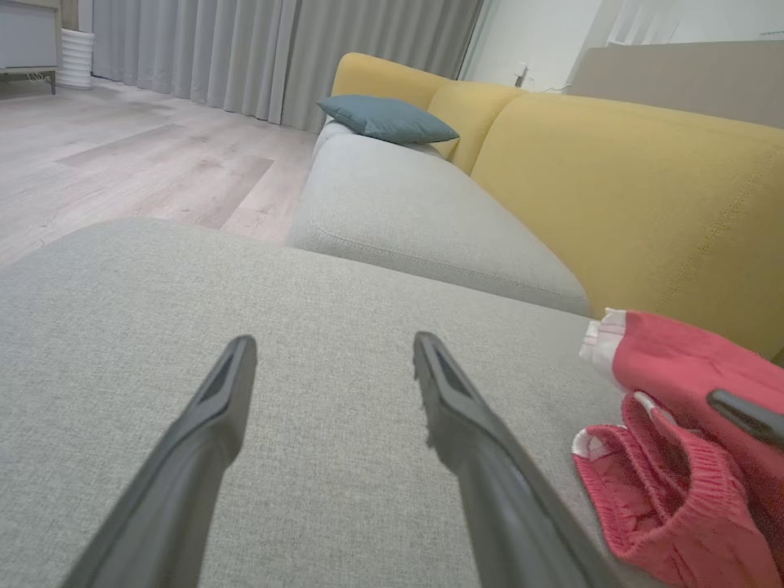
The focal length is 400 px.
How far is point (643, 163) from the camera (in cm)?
72.5
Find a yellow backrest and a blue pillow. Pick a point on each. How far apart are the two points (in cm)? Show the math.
Yellow backrest: pixel (667, 197), depth ≈ 65.5 cm
Blue pillow: pixel (387, 119), depth ≈ 161.8 cm
Offset in the image plane ≈ 68.3 cm
Depth offset = 161.8 - 65.5 = 96.3 cm
Distance = √(offset in the image plane² + depth offset²) = √(68.3² + 96.3²) = 118.1 cm
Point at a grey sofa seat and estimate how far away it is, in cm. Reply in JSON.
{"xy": [431, 220], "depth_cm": 74.5}
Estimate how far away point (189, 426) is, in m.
0.076
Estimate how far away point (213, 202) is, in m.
1.553
